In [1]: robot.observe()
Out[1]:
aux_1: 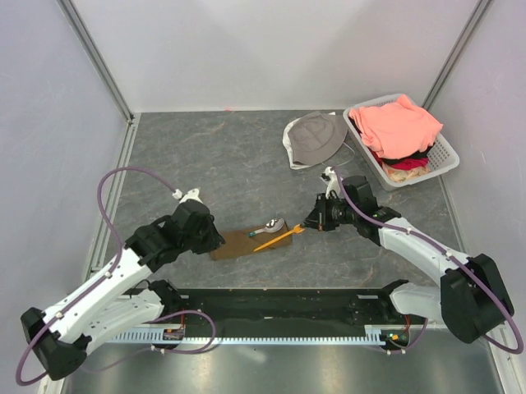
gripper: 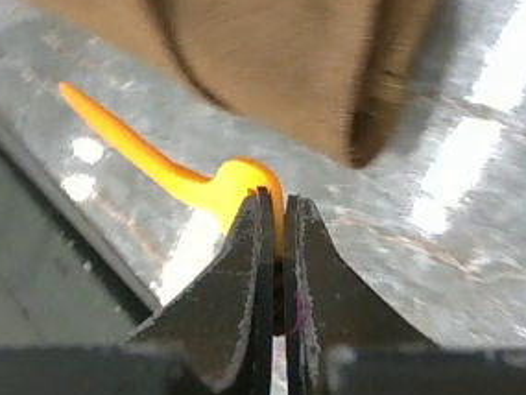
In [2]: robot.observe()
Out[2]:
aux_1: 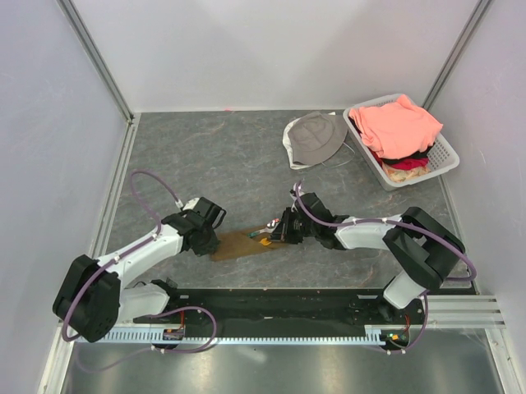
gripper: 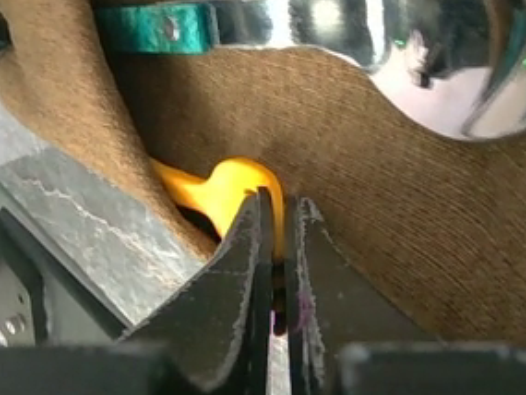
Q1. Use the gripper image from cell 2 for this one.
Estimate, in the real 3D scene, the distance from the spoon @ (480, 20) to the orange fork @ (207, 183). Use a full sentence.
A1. The estimated distance from the orange fork @ (207, 183) to the spoon @ (480, 20) is 3 inches.

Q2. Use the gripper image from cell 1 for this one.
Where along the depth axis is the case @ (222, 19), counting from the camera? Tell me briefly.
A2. Measured from the camera, the case @ (222, 19) is 10 inches away.

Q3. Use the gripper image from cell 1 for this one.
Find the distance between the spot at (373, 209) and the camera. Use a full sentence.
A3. The spot at (373, 209) has a depth from the camera of 10 inches.

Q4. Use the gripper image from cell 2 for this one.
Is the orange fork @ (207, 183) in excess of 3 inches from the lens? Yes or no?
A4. yes

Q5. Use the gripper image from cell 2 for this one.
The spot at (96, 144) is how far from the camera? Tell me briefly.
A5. The depth of the spot at (96, 144) is 8 inches.

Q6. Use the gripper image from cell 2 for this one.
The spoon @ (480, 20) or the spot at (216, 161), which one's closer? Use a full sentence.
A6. In the depth comparison of the spot at (216, 161) and the spoon @ (480, 20), the closer one is the spoon @ (480, 20).

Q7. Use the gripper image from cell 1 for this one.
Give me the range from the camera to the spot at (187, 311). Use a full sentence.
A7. Seen from the camera, the spot at (187, 311) lies at a depth of 4 inches.

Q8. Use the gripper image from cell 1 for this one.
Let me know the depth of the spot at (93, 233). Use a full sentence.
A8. The spot at (93, 233) appears at a camera distance of 15 inches.

